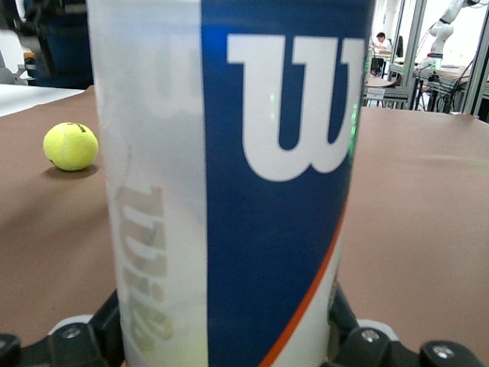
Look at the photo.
Should you shift left or right to be lined up with the yellow-green tennis ball?
Options: right | left
Answer:
left
If the hand keeps moving straight where it points, how far until the fingertips are level with the yellow-green tennis ball?
Options: 13.4cm | 20.7cm | 32.0cm
Answer:
32.0cm
Fingertips: closer than 22cm to the can at pixel (229, 42)?
Options: Yes | No
Answer:
Yes
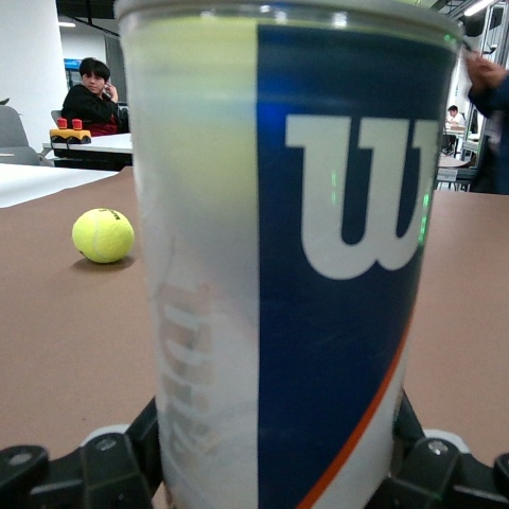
Should you shift left or right to be lined up with the yellow-green tennis ball?
Options: right | left
Answer:
left
If the hand keeps moving straight where it points, how far until the fingertips are level with the yellow-green tennis ball?
Options: 22.1cm | 31.8cm
Answer:
31.8cm
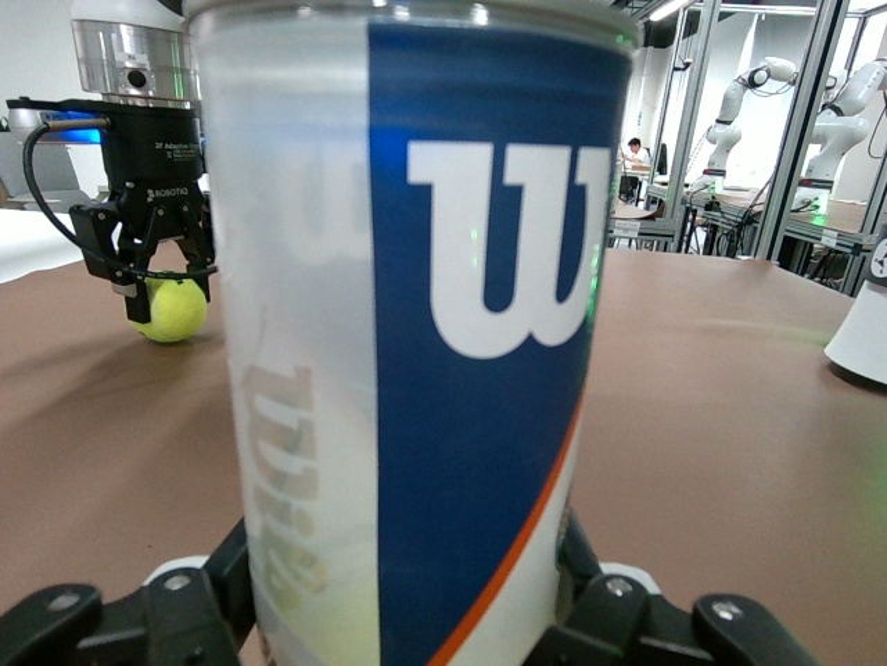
Should you shift left or right to be lined up with the yellow-green tennis ball?
Options: right | left
Answer:
left
If the hand keeps moving straight where it points, how far until the fingertips are level with the yellow-green tennis ball?
Options: 17.6cm | 31.6cm | 56.8cm
Answer:
31.6cm
